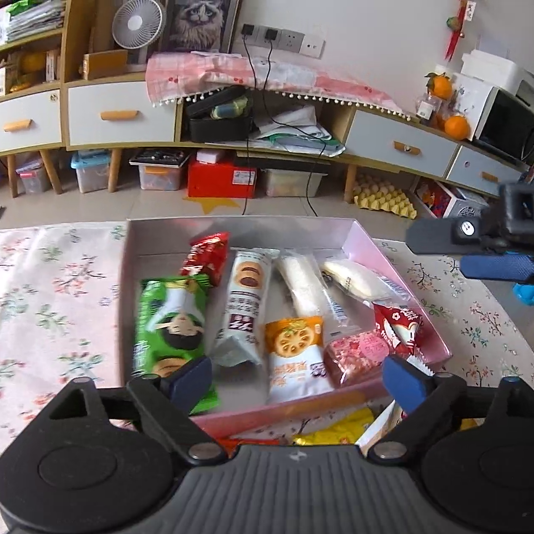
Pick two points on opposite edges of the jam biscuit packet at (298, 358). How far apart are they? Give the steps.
Physical span ≈ 3.9 cm
Endpoints: (269, 362), (322, 355)
Span in pixels = √((322 − 269)² + (362 − 355)²) = 53 px
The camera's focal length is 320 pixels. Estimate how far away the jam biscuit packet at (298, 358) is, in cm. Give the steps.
Depth = focal length × physical span ÷ span in pixels = 320 × 3.9 ÷ 53 = 23.5 cm
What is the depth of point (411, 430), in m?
0.066
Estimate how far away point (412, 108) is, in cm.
103.1
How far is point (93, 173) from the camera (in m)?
0.852
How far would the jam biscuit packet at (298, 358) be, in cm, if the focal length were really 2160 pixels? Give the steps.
Depth = focal length × physical span ÷ span in pixels = 2160 × 3.9 ÷ 53 = 158.9 cm
